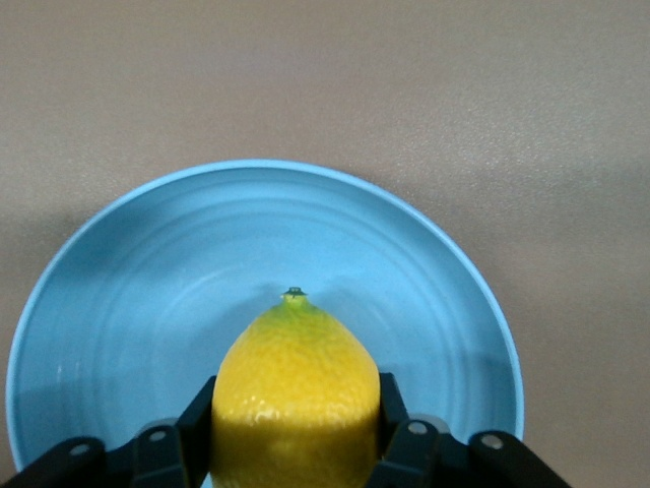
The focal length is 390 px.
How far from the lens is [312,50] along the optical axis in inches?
6.22

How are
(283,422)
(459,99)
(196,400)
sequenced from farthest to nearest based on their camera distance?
(459,99) → (196,400) → (283,422)

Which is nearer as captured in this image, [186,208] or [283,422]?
[283,422]

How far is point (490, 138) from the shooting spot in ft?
0.526

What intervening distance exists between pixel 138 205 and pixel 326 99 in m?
0.085

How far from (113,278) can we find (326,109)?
0.110 metres

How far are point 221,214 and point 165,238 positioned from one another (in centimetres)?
2.5

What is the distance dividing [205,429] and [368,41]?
155mm

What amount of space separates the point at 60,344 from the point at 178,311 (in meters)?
0.046

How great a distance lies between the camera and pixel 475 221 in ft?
0.540

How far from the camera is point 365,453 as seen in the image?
11.2cm

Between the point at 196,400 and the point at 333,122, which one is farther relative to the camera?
the point at 333,122

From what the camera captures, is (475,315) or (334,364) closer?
(334,364)

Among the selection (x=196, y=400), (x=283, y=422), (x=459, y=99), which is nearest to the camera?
(x=283, y=422)

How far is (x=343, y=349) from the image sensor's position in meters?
0.124

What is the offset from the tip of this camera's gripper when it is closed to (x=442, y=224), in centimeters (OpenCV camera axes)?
(5.9, -6.9, 0.1)

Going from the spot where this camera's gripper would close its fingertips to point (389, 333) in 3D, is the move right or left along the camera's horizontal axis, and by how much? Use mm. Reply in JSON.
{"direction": "right", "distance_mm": 37}

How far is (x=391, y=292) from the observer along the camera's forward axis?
0.160m

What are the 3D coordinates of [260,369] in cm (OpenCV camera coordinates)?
(-2.0, 3.7, 11.6)

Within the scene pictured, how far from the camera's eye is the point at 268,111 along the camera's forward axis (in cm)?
16.1

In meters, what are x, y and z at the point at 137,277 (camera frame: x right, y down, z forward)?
(-0.077, 0.013, 0.158)

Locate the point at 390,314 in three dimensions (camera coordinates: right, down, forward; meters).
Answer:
(0.026, 0.028, 0.162)

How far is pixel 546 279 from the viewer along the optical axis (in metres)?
0.167

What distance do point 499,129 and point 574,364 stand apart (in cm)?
10.7

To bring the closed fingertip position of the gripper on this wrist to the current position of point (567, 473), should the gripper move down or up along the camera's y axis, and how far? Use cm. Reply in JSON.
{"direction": "down", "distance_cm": 4.4}

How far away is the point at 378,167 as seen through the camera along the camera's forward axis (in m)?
0.163

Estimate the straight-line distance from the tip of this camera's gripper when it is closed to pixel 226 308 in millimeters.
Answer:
46
